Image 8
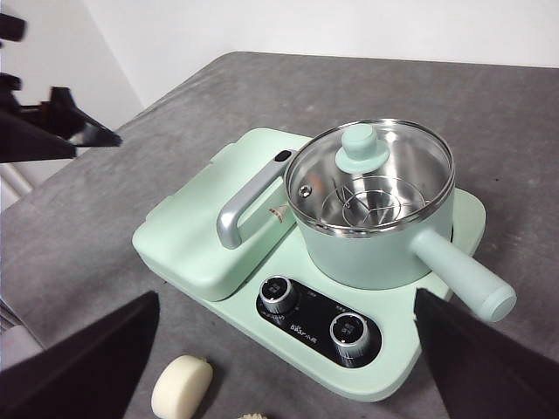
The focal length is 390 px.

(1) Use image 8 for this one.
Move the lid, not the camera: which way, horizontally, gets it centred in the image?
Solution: left
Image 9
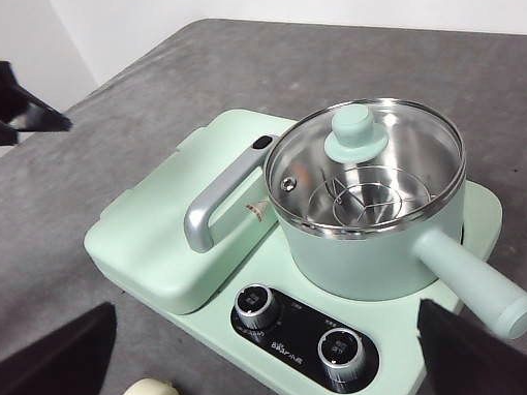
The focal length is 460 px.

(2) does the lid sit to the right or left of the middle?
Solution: right
